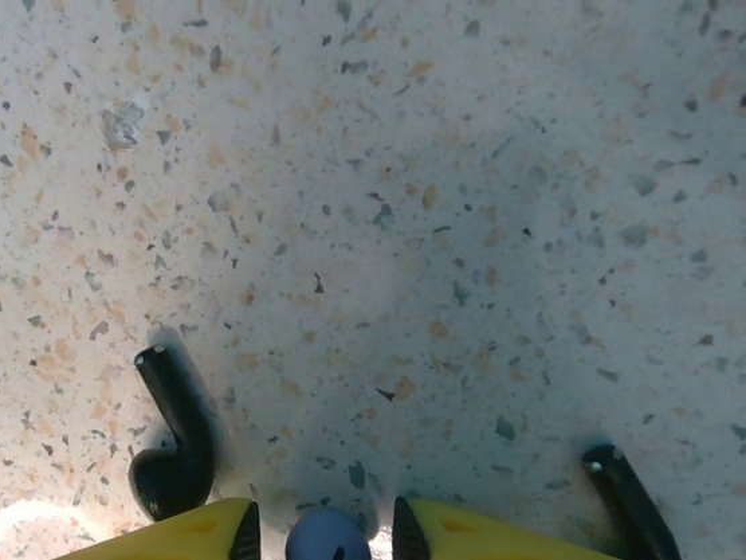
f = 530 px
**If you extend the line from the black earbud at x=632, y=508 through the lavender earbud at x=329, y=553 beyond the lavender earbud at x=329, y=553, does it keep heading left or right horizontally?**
Left.

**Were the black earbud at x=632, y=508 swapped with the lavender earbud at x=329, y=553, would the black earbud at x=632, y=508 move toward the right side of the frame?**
No.

